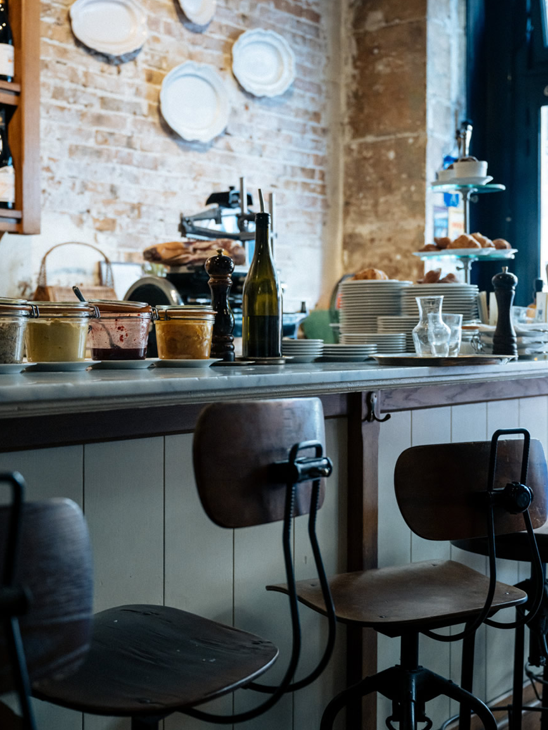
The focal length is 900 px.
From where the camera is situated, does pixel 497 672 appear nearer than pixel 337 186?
Yes

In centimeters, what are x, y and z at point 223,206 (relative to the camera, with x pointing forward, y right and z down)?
(362, -20, -64)

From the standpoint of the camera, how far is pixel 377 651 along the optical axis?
202 cm

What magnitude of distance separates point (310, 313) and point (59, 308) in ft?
10.9

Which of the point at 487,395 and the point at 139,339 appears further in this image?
the point at 487,395

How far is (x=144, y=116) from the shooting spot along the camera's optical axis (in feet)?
13.3

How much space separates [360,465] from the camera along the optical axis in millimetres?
1918

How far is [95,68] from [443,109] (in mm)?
2010

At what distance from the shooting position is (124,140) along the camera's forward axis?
3957 mm

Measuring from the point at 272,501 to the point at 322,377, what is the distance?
46 cm

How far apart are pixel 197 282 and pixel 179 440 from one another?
178 cm

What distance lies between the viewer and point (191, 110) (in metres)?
4.25

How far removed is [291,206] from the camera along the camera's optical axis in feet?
15.9

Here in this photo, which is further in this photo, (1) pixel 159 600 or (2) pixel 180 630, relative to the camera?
(1) pixel 159 600

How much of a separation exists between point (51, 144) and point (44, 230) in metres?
0.36

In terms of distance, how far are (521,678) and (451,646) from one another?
0.18 m

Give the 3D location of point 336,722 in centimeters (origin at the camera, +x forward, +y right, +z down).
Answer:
(191, 13, 76)

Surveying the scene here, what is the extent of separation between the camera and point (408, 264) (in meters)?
4.84

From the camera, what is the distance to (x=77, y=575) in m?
0.83

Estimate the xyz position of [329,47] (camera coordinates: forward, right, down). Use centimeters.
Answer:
(506, 31, -178)

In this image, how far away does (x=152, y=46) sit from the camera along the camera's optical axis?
13.4ft

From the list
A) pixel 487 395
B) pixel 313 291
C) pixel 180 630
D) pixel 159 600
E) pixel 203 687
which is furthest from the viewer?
pixel 313 291

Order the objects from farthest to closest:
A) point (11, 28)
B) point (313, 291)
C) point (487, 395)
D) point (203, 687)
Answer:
point (313, 291) → point (11, 28) → point (487, 395) → point (203, 687)
